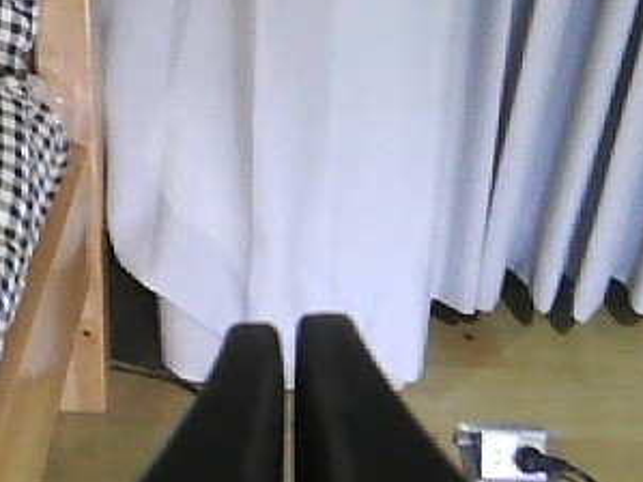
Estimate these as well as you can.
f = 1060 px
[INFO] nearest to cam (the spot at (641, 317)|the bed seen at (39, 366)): the bed seen at (39, 366)
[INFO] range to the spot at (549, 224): 1.494 meters
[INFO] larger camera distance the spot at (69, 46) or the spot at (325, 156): the spot at (325, 156)
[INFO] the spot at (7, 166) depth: 0.883 meters
